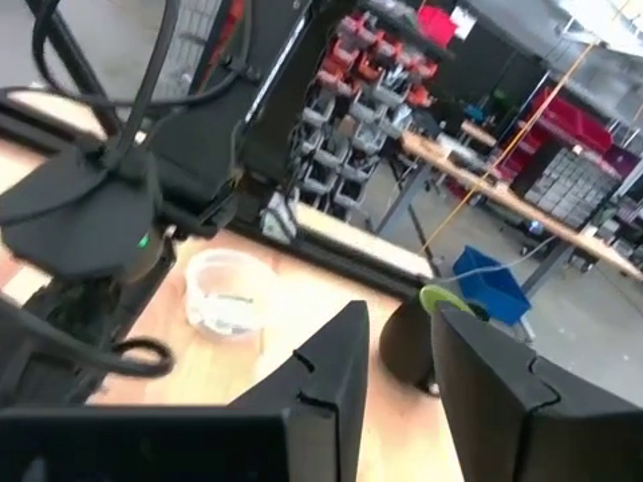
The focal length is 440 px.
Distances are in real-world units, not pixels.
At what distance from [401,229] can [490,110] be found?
6.946 ft

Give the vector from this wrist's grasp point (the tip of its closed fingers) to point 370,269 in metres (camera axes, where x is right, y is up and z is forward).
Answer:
(0.061, -0.027, 0.590)

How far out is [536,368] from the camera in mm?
67

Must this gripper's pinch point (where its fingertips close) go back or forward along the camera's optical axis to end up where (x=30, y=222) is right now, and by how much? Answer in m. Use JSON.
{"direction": "forward", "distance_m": 0.105}

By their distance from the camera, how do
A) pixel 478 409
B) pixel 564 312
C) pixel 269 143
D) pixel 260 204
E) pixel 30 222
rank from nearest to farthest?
pixel 478 409, pixel 30 222, pixel 269 143, pixel 260 204, pixel 564 312

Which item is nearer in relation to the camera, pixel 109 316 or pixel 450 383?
pixel 450 383

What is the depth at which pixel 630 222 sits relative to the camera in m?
5.06

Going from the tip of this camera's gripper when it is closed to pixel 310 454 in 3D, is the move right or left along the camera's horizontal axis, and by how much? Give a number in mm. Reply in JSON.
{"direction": "left", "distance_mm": 20}

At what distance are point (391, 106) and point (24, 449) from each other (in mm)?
2235

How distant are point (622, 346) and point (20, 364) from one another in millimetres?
4542

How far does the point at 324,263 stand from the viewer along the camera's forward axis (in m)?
0.66

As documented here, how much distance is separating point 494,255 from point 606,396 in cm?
407.0

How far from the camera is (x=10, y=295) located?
0.39 meters

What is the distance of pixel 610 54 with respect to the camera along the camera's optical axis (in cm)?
456.3

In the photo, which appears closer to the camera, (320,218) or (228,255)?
(228,255)

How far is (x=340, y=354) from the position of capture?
0.07 m

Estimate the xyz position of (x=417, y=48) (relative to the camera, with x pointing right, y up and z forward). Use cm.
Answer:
(46.1, 92.0, 204.7)

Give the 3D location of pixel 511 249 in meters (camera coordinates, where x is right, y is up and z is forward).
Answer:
(1.904, -0.087, 4.213)

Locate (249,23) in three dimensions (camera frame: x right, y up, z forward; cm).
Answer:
(-5.1, 15.6, 31.5)

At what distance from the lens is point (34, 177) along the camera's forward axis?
8.81 inches

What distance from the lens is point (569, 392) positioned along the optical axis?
0.193ft

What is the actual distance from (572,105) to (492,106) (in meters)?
1.06

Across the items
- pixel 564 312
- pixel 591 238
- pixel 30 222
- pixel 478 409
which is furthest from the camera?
pixel 564 312

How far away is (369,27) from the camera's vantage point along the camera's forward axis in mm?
2077

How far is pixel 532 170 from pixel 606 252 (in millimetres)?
734

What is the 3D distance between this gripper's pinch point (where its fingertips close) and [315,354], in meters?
0.04

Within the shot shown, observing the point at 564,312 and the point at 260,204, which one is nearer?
the point at 260,204
